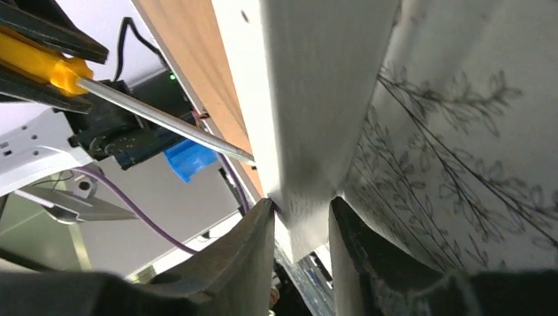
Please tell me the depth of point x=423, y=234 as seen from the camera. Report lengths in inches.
4.0
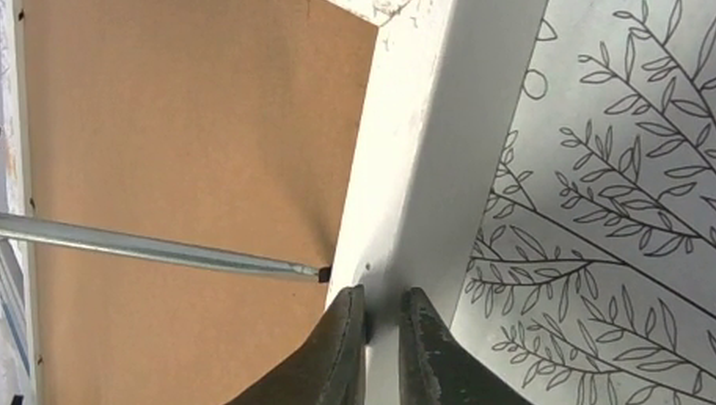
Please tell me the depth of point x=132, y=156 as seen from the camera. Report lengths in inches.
10.5
